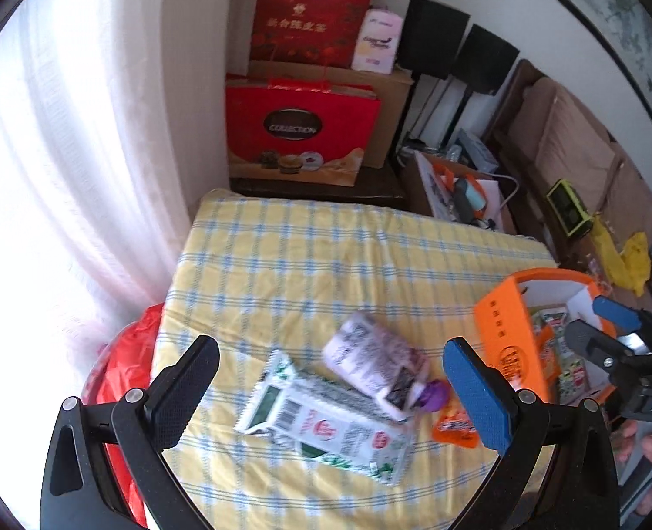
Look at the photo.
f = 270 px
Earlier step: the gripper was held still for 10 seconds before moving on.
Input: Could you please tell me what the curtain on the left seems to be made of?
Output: It seems to be made of thin, sheer white fabric.
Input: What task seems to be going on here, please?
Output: Picking up snack packages from a table
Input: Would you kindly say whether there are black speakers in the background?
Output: Yes, there are two black speakers on stands in the background.
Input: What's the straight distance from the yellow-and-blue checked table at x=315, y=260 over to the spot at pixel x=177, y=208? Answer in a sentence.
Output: The distance separating the yellow-and-blue checked table at x=315, y=260 and the spot at pixel x=177, y=208 is roughly 0.171 m.
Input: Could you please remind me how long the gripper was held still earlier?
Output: 10 seconds
